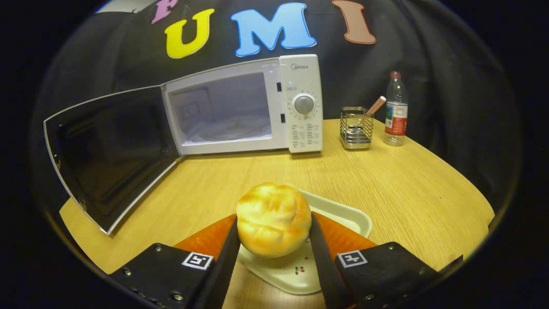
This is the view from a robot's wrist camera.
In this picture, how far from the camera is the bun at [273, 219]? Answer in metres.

I'd say 0.117 m.

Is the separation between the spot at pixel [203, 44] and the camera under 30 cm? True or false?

False.

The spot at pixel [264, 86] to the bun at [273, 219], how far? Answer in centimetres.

That's roughly 31.1 cm.

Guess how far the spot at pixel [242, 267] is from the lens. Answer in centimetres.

It's about 15.0 cm away.

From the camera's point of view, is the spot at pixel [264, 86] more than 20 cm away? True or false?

True.

